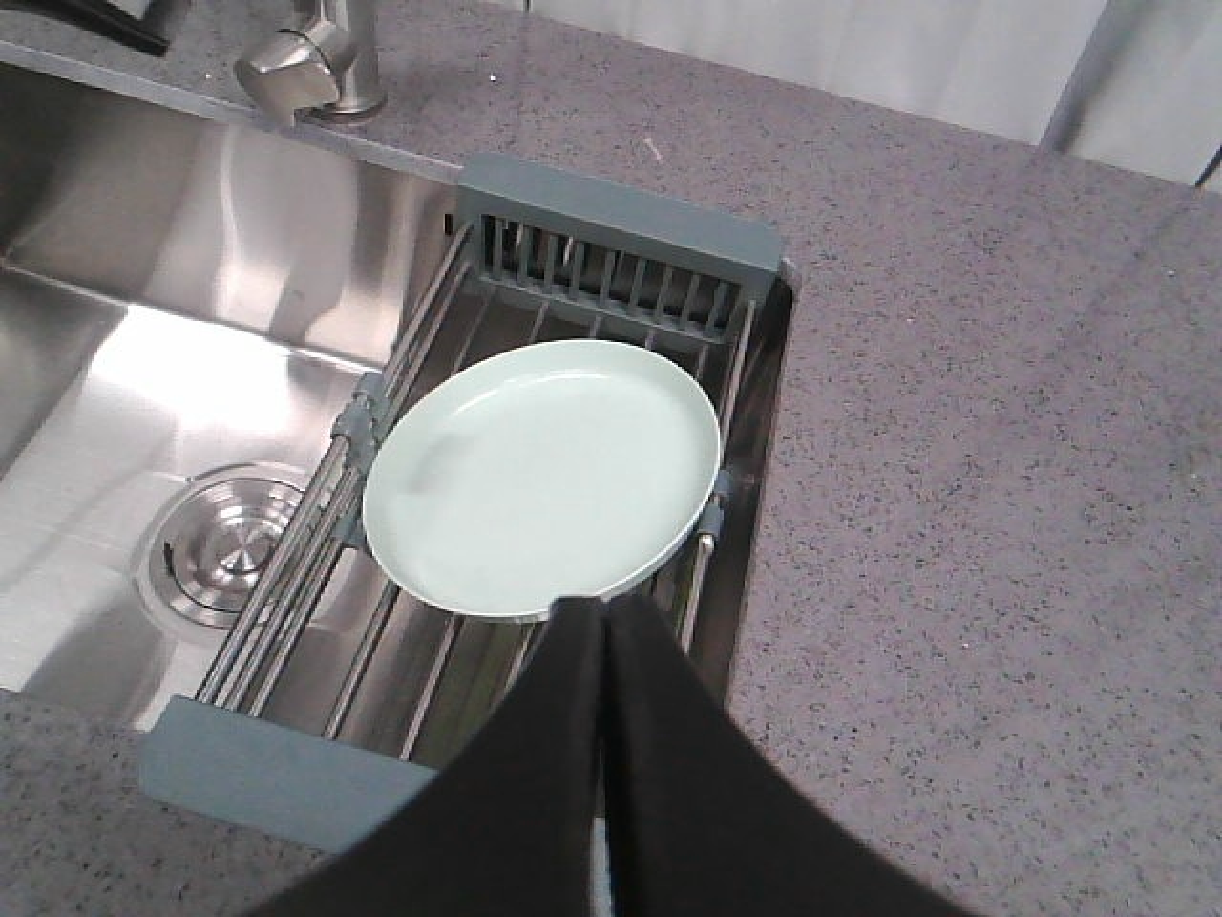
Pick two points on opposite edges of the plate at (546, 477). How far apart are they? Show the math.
Actual size ≈ 17.9 cm
Edge pixels: (367, 534), (717, 424)
Size in pixels = √((717 - 367)² + (534 - 424)²) = 367 px
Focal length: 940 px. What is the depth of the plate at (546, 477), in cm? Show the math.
Depth = focal length × actual size / size in pixels = 940 × 17.9 / 367 = 45.8 cm
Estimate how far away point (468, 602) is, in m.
0.435
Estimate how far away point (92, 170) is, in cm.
62.2
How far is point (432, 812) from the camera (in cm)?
7.1
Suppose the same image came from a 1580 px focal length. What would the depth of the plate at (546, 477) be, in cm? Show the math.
Depth = focal length × actual size / size in pixels = 1580 × 17.9 / 367 = 77.1 cm
